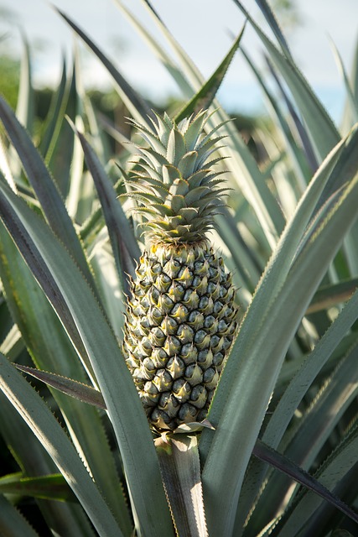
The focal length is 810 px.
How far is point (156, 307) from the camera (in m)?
0.83
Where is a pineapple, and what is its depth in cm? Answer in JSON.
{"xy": [179, 277], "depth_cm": 82.7}
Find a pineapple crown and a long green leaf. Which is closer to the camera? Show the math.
Pineapple crown: at (178, 179), depth: about 80.3 cm
Long green leaf: at (112, 216), depth: about 93.8 cm
Depths: 80.3 < 93.8
Closer to the camera: pineapple crown
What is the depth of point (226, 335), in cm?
85.2
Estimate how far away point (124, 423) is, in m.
0.73
